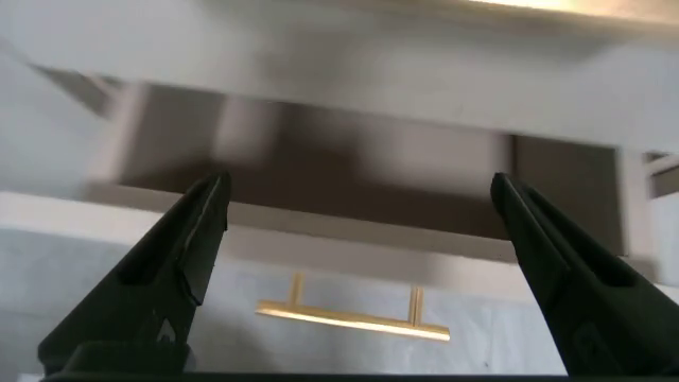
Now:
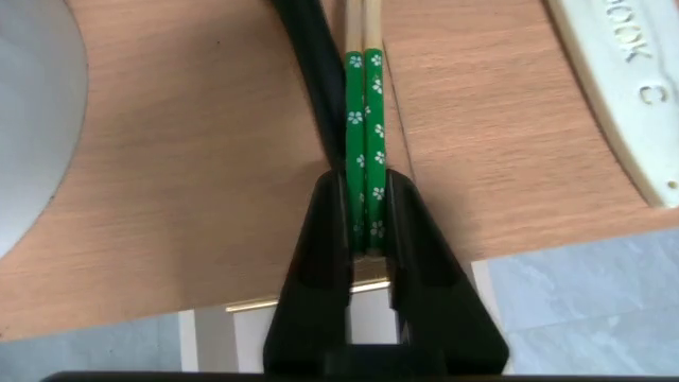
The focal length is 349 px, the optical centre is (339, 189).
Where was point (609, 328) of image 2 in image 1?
out of view
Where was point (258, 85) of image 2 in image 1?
out of view
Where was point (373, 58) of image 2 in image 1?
out of view
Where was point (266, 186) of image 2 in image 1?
out of view
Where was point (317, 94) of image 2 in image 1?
out of view
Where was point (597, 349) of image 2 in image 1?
out of view
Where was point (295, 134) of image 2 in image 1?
out of view
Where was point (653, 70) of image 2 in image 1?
out of view
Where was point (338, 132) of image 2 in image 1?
out of view
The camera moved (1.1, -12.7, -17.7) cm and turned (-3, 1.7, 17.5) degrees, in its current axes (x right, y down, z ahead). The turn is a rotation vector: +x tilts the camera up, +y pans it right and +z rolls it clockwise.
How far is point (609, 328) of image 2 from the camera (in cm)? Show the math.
In image 1: out of view, so can't triangulate
Depth ≈ 78.9 cm
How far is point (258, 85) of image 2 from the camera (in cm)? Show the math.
In image 1: out of view, so can't triangulate
Depth ≈ 14.6 cm
